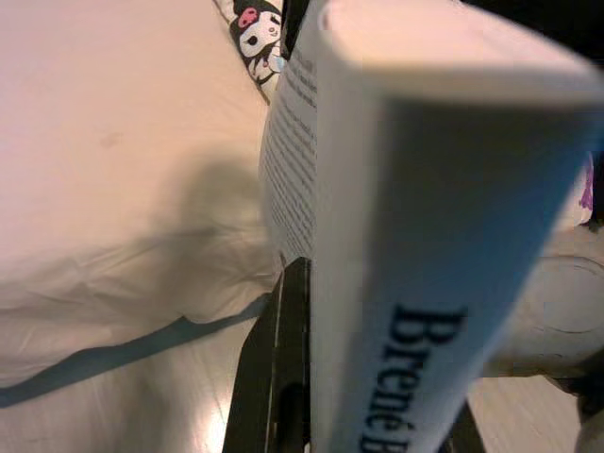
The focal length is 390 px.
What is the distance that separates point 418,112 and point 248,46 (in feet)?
2.086

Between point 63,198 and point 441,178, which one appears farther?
point 63,198

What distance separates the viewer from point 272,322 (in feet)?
0.243

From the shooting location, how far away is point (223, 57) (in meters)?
0.631

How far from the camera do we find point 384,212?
43mm

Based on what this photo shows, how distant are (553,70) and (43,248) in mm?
448

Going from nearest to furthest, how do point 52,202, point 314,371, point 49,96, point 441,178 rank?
1. point 441,178
2. point 314,371
3. point 52,202
4. point 49,96

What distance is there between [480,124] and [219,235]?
432 millimetres

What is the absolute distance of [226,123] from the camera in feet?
1.808

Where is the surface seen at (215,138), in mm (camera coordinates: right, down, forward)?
(-123, -119, 527)

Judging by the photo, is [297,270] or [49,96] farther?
[49,96]

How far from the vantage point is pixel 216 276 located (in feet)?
1.603

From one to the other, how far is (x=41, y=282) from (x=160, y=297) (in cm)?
12.5

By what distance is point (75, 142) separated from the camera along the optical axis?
449 millimetres

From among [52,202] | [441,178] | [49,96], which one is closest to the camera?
[441,178]

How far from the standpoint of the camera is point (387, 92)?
40mm

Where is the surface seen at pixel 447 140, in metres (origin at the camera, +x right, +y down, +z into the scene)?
(0.015, -0.009, 0.039)

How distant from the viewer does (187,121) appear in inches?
20.66

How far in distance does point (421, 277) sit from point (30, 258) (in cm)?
43.5

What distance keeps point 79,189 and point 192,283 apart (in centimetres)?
16.5

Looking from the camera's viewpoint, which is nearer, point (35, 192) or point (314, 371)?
point (314, 371)

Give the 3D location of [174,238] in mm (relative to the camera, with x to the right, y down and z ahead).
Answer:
(-146, 15, 428)

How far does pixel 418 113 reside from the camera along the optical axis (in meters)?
0.038
